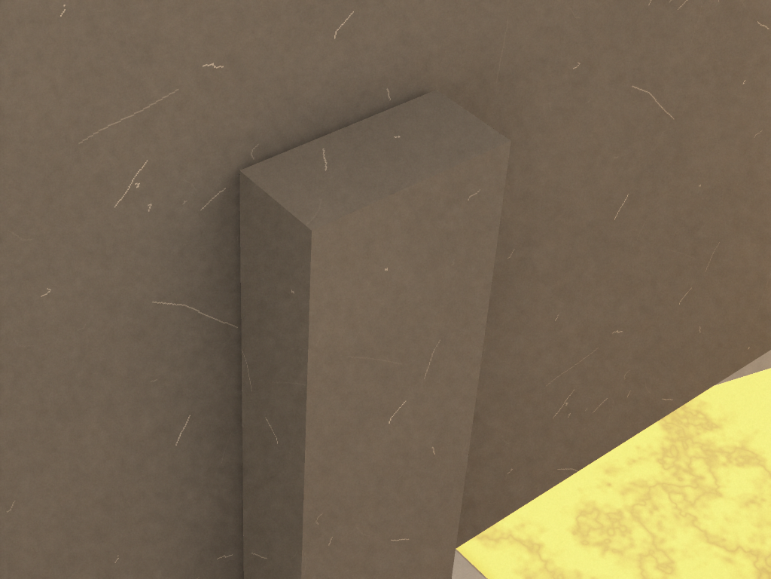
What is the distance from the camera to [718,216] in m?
0.464

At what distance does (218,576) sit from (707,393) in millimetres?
342

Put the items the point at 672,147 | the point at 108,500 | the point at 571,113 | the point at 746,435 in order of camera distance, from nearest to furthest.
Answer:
the point at 108,500 < the point at 571,113 < the point at 672,147 < the point at 746,435

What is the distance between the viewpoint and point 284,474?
13.64 inches

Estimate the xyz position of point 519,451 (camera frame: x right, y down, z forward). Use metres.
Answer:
(0.042, 0.051, 0.462)

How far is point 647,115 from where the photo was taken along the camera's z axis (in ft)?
1.321

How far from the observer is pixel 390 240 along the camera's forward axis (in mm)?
310

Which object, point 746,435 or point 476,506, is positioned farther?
point 746,435

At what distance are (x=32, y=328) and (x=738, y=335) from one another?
0.305 metres

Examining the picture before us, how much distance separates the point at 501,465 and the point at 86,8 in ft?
0.797

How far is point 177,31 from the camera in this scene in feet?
0.905

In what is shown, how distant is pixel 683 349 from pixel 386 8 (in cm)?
23.1

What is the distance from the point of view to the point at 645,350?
48.2 cm

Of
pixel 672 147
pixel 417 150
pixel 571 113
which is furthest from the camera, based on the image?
pixel 672 147

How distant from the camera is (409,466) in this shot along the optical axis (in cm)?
36.8

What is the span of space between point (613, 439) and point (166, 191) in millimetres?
251

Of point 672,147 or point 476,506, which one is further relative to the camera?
point 476,506

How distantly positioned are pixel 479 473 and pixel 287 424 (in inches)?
5.16

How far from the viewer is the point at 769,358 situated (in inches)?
80.30

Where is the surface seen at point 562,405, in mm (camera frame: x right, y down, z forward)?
(56, 37, 464)

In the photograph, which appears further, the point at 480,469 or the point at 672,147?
the point at 480,469

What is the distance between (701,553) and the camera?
596 mm

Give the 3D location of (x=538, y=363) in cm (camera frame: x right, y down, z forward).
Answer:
(4.6, 2.2, 43.9)
